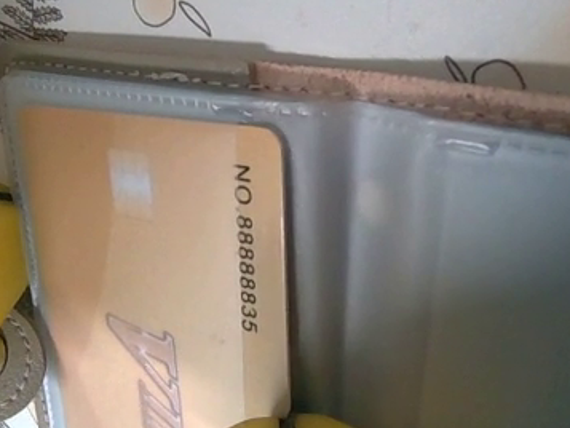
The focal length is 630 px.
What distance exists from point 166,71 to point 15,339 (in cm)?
6.4

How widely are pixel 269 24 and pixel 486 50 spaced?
0.096 ft

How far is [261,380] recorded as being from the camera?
0.304 ft

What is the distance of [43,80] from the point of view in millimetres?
101

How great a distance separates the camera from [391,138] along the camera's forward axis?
75mm

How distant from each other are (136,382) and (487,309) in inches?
2.52

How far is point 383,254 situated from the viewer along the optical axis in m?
0.08

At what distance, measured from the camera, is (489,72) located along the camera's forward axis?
7.1cm

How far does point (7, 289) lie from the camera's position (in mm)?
113

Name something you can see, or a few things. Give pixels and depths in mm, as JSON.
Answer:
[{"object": "card holder", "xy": [559, 307], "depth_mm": 70}, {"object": "tan-orange credit card", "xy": [152, 291], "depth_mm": 100}]

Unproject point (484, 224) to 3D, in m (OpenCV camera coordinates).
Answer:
(0.023, 0.001, 0.072)

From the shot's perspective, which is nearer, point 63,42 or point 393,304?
point 393,304

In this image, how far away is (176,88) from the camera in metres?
0.09

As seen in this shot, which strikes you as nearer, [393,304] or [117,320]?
[393,304]

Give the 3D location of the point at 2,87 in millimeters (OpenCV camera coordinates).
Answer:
(-49, -22, 107)

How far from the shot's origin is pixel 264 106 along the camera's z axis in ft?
0.27
